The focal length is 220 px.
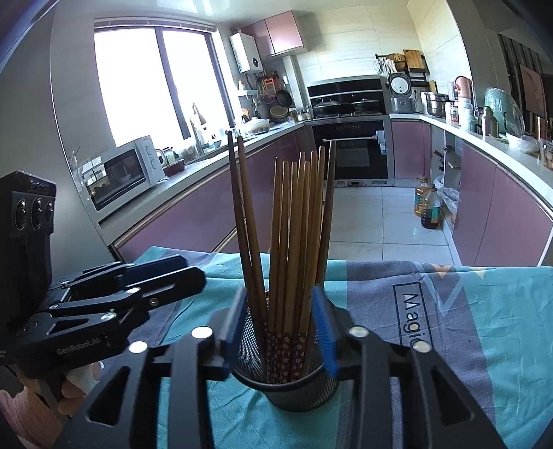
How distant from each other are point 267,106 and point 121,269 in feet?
8.886

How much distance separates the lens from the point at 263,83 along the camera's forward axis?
7.426 feet

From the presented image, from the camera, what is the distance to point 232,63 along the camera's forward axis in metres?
1.848

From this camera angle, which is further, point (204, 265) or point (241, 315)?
point (204, 265)

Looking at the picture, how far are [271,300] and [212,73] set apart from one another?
8.114 feet

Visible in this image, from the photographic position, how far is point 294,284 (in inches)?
6.06

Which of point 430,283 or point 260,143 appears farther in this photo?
point 260,143

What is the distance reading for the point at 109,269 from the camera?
0.137 m

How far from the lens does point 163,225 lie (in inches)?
28.93

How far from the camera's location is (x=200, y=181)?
924 millimetres

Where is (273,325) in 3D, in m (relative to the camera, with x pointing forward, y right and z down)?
(0.160, -0.002, 0.080)

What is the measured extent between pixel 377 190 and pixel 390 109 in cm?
94.8

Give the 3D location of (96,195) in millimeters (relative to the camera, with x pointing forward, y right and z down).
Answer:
(637, -711, -130)

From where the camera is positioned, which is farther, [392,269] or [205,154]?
[205,154]

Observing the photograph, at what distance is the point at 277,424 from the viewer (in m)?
0.140

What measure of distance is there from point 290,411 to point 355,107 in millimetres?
2423

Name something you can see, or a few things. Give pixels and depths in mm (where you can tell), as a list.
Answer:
- oven (352, 153): 2097 mm
- black mesh holder (288, 379)

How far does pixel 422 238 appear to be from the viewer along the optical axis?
1318 mm
